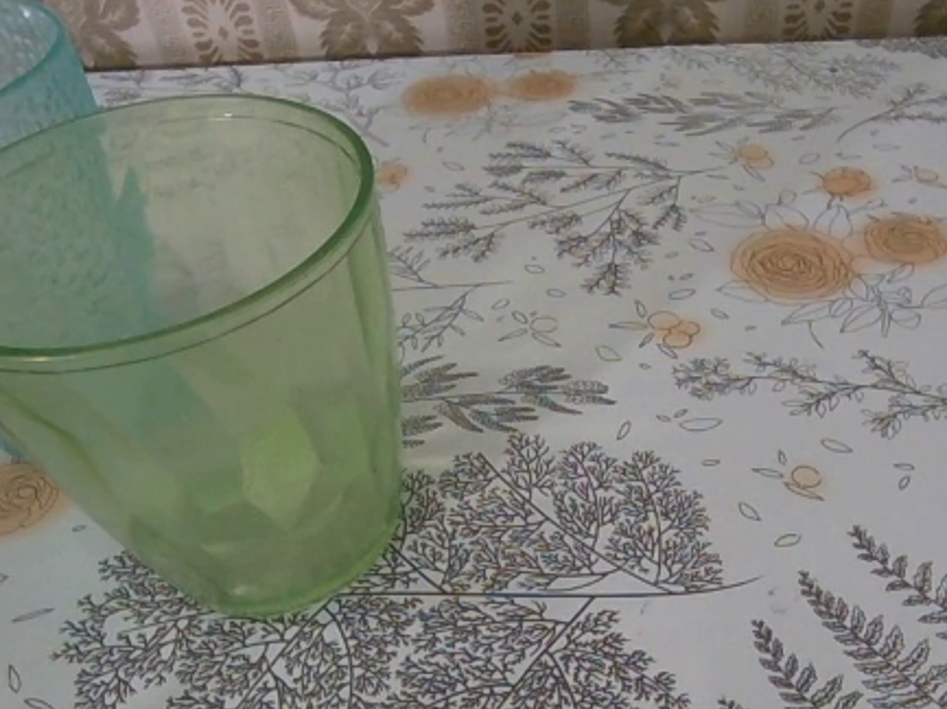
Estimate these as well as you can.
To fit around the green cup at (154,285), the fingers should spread 4.2 inches.
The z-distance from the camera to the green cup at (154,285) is 7.6 inches.
